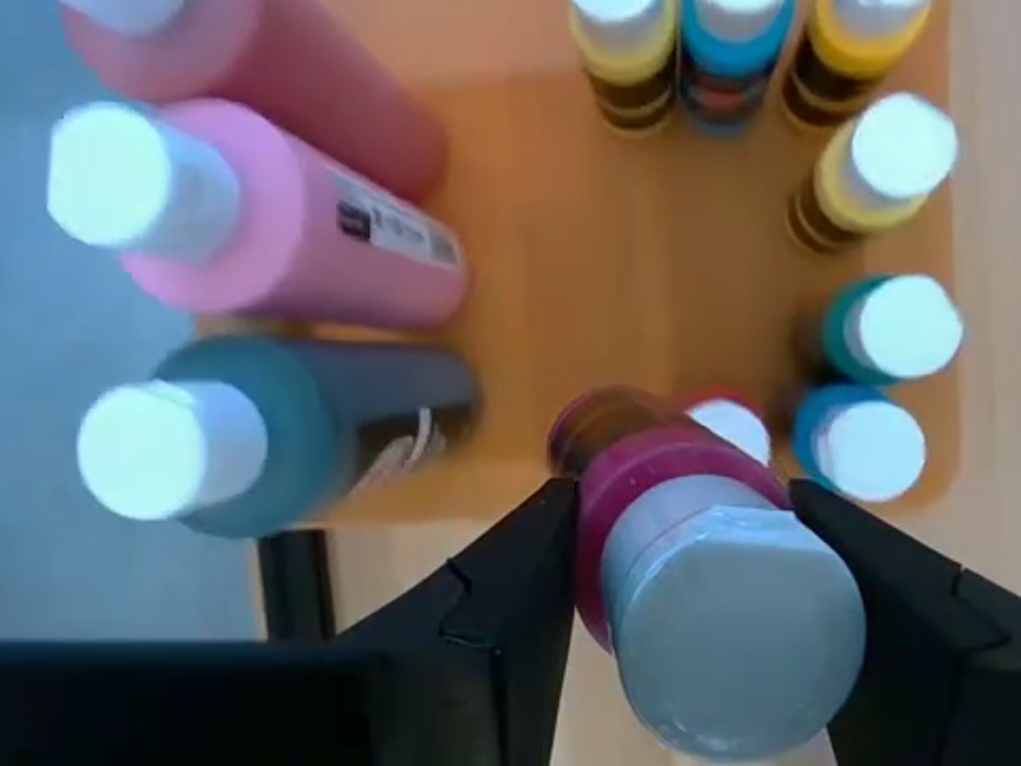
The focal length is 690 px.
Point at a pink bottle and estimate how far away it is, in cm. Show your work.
Position in the image: (252, 230)
Edges: (250, 314), (266, 121)
Apparent size = sqrt((266 - 250)^2 + (314 - 121)^2) = 194 px
True size ≈ 4.5 cm
Depth = focal length * true size / apparent size = 690 * 4.5 / 194 = 16.0 cm
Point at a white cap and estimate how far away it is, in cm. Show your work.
Position in the image: (171, 435)
Edges: (172, 384), (172, 518)
Apparent size = 518 - 384 = 134 px
True size ≈ 2.7 cm
Depth = focal length * true size / apparent size = 690 * 2.7 / 134 = 13.9 cm
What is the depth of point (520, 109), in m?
0.286
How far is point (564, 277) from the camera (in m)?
0.288
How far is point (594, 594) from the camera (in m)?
0.094
